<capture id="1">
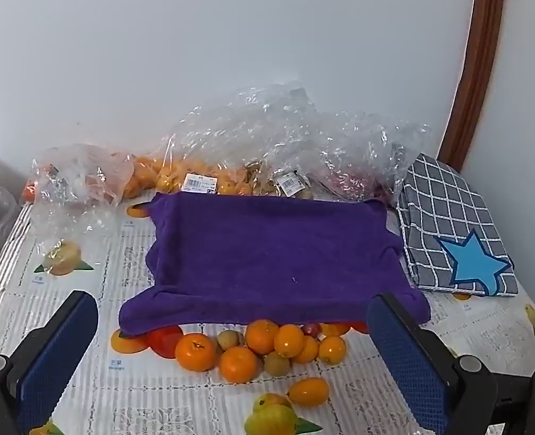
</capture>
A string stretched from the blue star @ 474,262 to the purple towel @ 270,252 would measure 363 mm.
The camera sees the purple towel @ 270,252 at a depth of 474 mm.
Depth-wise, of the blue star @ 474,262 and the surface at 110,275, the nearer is the surface at 110,275.
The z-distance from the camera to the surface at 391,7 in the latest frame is 540 mm.
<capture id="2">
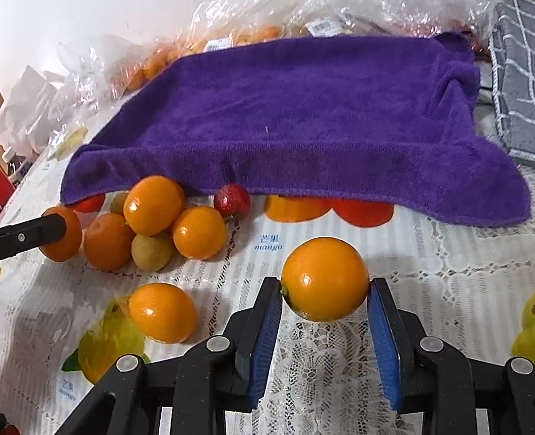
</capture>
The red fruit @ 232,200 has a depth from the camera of 186 mm.
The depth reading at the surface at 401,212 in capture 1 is 558 mm.
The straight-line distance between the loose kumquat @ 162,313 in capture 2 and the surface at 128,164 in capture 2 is 144 mm.
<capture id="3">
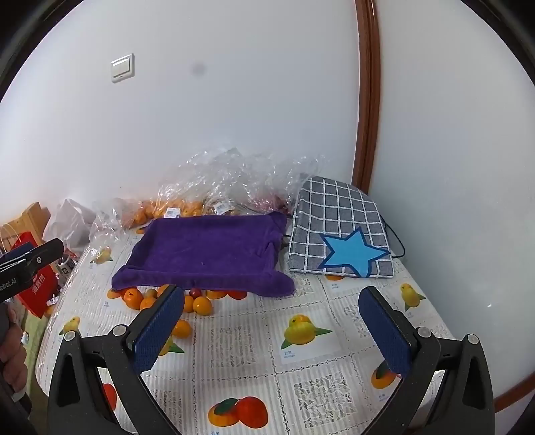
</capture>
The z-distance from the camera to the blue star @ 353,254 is 428 mm.
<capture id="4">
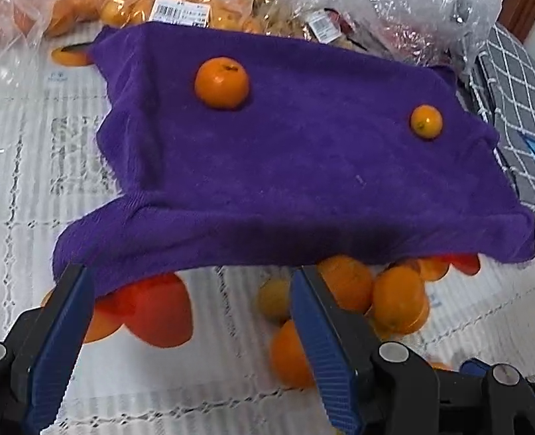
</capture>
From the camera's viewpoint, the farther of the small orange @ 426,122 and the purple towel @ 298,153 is the small orange.
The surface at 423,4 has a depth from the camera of 413 mm.
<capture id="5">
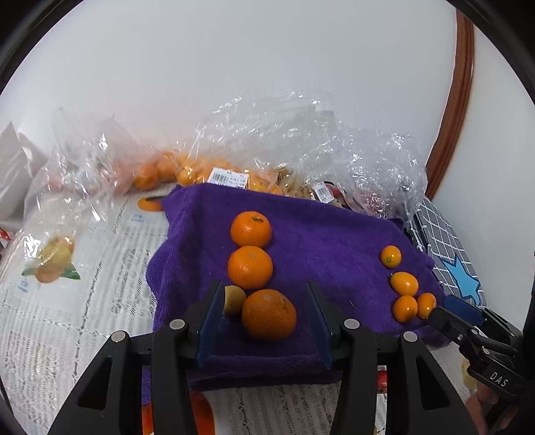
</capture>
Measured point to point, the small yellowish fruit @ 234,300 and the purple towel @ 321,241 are 163 mm apart.
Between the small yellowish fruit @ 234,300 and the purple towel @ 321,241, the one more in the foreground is the small yellowish fruit.
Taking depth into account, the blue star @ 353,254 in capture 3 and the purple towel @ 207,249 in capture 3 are 336 mm apart.
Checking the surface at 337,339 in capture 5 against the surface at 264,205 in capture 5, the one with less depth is the surface at 337,339 in capture 5.
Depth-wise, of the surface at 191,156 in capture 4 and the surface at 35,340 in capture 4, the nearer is the surface at 35,340 in capture 4.
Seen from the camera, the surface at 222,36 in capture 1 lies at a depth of 513 mm.
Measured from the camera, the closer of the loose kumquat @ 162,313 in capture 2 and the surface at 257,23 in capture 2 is the loose kumquat @ 162,313 in capture 2.
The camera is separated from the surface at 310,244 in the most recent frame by 258 mm.
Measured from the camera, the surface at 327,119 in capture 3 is 604 mm away.
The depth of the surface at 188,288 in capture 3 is 375 mm.
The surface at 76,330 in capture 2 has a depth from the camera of 171 mm.
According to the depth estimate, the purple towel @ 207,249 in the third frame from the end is 472 mm from the camera.
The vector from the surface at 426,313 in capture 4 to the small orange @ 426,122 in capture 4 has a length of 204 mm.
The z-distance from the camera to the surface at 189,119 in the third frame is 536 mm.
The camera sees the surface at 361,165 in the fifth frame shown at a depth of 351 mm.
